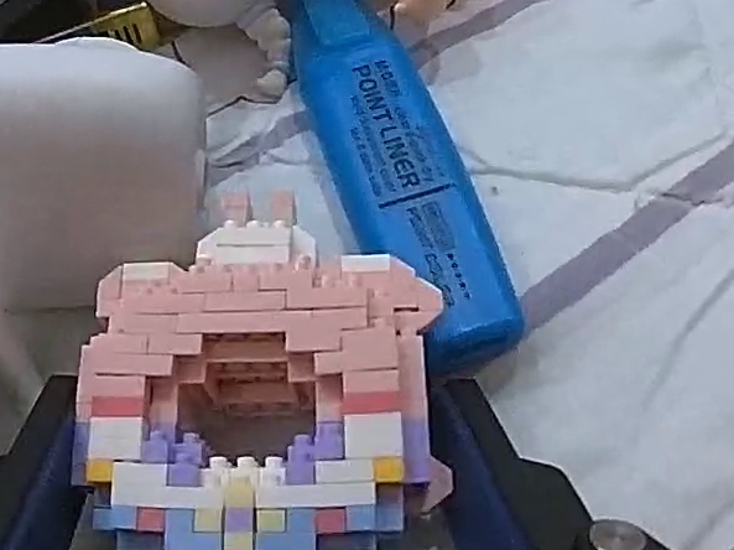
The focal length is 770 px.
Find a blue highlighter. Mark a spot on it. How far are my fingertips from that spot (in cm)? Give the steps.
Where the fingertips would meet: pixel (264, 416), depth ≈ 12.9 cm
Blue highlighter: pixel (406, 191), depth ≈ 13.9 cm
Ahead = object depth - fingertip depth = 13.9 - 12.9 = 1.0 cm
Right of the fingertips ≈ 2.6 cm
Down from the fingertips ≈ -3.9 cm
Distance = √(ahead² + right² + down²) = √(1.0² + 2.6² + (-3.9)²) = 4.8 cm
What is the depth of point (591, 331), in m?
0.126
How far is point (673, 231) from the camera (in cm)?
13.6
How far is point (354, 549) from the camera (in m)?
0.094
